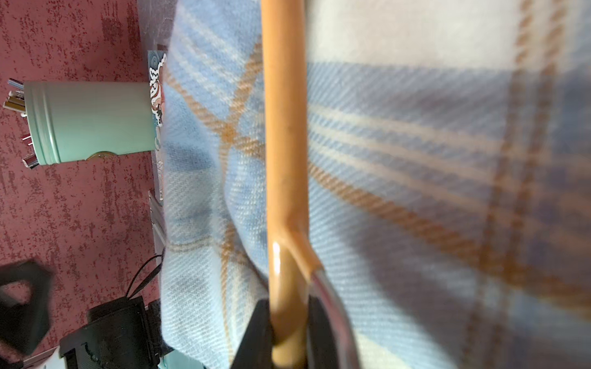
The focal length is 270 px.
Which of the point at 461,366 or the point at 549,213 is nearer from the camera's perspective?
the point at 549,213

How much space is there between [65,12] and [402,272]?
1.980 feet

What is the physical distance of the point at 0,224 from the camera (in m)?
0.461

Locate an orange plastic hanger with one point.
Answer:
(285,88)

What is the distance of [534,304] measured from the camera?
0.236ft

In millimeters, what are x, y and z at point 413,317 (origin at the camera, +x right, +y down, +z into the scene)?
(40, 42, 99)

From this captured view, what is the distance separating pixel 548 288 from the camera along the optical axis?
6.9 cm

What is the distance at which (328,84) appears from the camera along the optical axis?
101 millimetres

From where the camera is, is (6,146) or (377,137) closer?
(377,137)

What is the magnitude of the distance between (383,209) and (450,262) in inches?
0.98

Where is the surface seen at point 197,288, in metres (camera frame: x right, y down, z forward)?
(-0.059, 0.057, 0.168)

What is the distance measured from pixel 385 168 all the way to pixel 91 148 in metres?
0.427

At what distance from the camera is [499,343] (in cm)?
8.0

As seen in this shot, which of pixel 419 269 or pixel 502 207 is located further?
pixel 419 269

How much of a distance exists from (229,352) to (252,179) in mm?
97

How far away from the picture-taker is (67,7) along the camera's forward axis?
417 mm

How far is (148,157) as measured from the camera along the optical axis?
1.889ft

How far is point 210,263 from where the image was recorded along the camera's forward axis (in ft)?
0.533
